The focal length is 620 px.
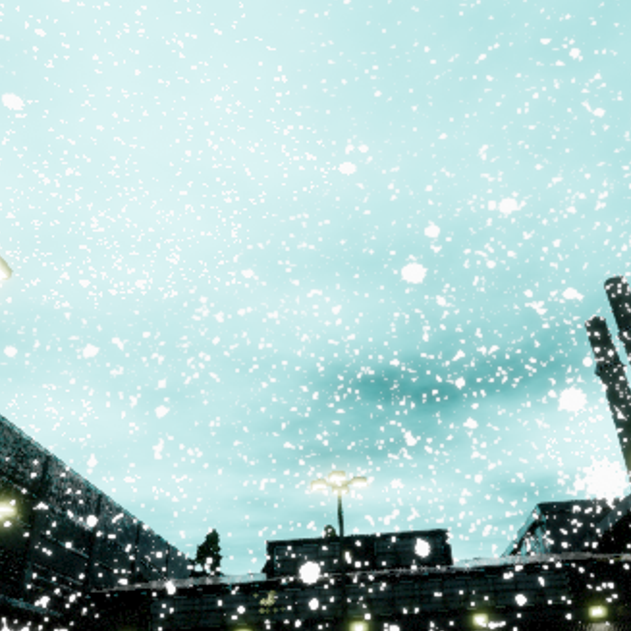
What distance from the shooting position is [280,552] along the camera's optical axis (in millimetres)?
38254

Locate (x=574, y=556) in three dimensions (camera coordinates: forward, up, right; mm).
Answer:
(36614, -14053, 15292)

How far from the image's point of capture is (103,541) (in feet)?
148

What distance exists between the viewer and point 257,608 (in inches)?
1340

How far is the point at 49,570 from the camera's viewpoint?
37703 mm

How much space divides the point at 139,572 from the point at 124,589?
660 inches

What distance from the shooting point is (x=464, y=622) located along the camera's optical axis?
32409 millimetres

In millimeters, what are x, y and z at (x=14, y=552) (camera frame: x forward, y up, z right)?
(34286, -12284, -15585)

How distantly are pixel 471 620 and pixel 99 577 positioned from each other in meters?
25.5

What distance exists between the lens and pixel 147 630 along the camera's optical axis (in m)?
34.0

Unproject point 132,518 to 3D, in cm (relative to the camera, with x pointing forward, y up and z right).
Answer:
(5028, -1560, -1404)

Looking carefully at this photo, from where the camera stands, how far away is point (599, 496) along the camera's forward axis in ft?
8.17

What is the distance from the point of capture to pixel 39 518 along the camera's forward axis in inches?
1436

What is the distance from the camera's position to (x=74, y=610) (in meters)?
40.5
